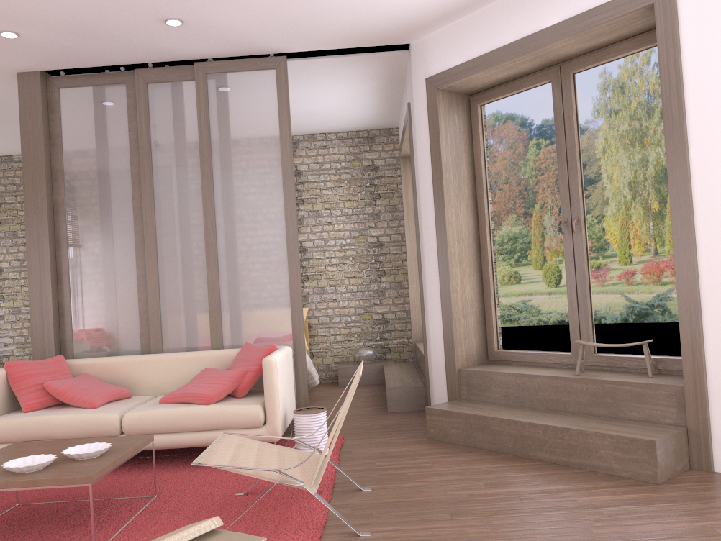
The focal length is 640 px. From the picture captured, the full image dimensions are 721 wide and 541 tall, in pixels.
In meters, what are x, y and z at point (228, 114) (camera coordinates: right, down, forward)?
(-1.14, -1.35, 5.50)

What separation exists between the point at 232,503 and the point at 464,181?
3133 mm

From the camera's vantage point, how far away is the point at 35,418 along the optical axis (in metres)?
4.42

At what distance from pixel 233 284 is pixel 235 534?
3428 mm

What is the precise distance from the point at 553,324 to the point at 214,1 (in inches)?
134

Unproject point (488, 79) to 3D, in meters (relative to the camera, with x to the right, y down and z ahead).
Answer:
(1.01, -1.51, 5.04)

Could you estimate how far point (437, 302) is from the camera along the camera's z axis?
209 inches

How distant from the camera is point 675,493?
10.9 ft

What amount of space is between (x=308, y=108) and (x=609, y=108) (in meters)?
3.67

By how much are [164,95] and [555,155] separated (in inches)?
131

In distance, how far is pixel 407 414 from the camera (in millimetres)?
5865

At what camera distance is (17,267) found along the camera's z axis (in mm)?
8378

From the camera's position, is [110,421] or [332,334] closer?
[110,421]

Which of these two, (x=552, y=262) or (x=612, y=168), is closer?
(x=612, y=168)

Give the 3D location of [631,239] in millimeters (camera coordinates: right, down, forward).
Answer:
(1856, -210, 4367)

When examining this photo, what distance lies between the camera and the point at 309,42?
5.28 meters

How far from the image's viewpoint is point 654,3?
149 inches

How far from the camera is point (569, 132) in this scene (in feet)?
15.4

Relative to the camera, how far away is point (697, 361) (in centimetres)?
367

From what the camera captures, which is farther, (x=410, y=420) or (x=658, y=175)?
(x=410, y=420)

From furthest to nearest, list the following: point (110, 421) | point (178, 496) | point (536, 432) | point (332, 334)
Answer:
point (332, 334)
point (110, 421)
point (536, 432)
point (178, 496)

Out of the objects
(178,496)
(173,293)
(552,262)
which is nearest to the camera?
(178,496)

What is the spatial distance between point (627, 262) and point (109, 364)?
4.05 metres
